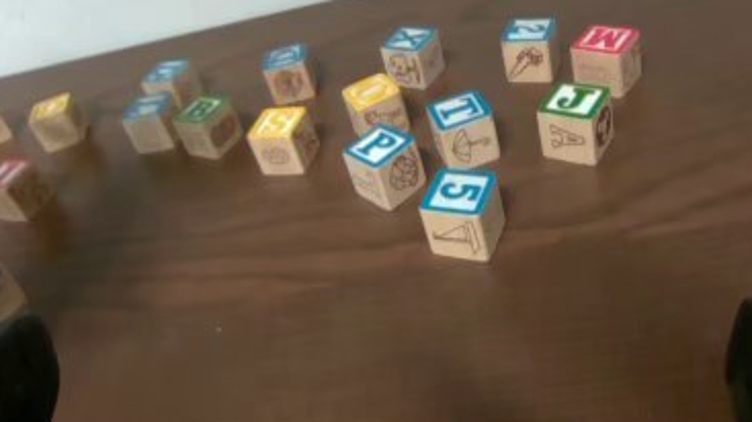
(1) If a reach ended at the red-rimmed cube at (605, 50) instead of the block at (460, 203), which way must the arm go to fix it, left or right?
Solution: Left.
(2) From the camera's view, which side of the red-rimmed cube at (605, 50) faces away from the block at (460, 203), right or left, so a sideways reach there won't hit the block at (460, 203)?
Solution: Right.
